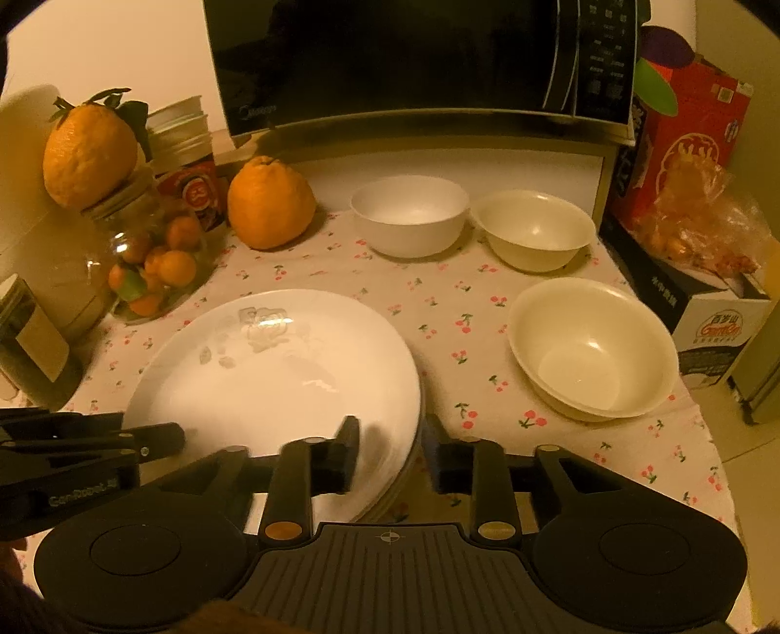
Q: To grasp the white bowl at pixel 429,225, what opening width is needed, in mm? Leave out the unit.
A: 95
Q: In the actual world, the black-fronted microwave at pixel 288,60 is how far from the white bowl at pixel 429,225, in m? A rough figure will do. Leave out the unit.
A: 0.22
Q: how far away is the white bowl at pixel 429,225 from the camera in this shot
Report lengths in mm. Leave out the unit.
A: 285
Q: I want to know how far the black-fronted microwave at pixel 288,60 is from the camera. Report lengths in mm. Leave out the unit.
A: 263
